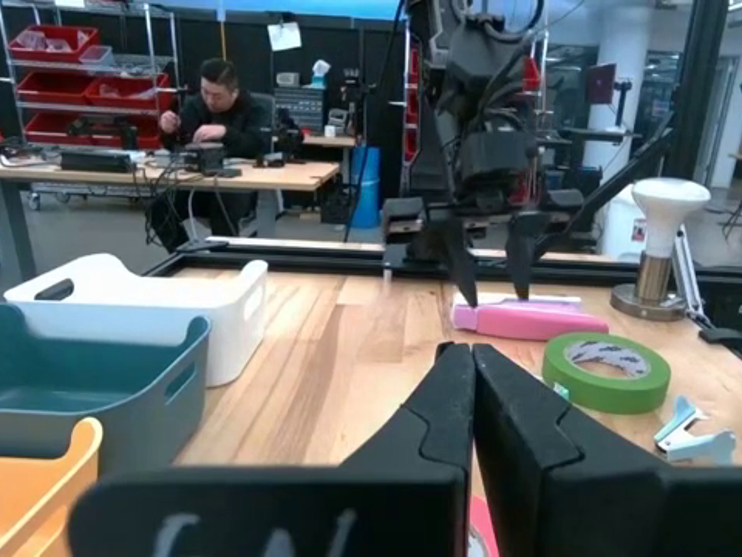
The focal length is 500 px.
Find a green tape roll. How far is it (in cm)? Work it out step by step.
Location: (631, 395)
Edge pixels: (544, 359), (667, 386)
Size in the image = √((667 − 544)² + (386 − 359)²) = 126 px
Real size ≈ 11.1 cm
Distance from the camera = focal length × real size / size in the image = 500 × 11.1 / 126 = 44.0 cm
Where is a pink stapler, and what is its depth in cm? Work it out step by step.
Location: (541, 317)
Edge pixels: (451, 315), (601, 319)
Size in the image = √((601 − 451)² + (319 − 315)²) = 150 px
Real size ≈ 17.2 cm
Distance from the camera = focal length × real size / size in the image = 500 × 17.2 / 150 = 57.3 cm
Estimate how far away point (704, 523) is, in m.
0.04
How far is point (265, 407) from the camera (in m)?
0.42
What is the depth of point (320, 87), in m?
4.51
